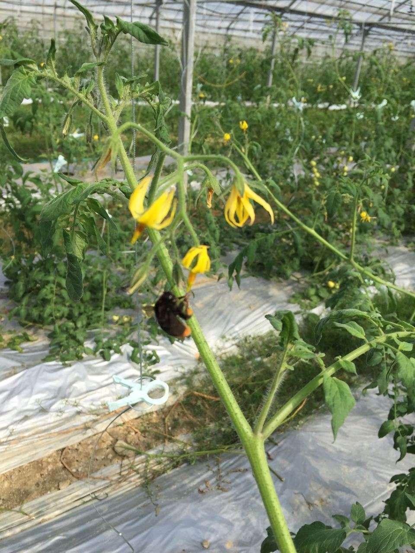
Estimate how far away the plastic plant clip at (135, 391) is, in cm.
35.8
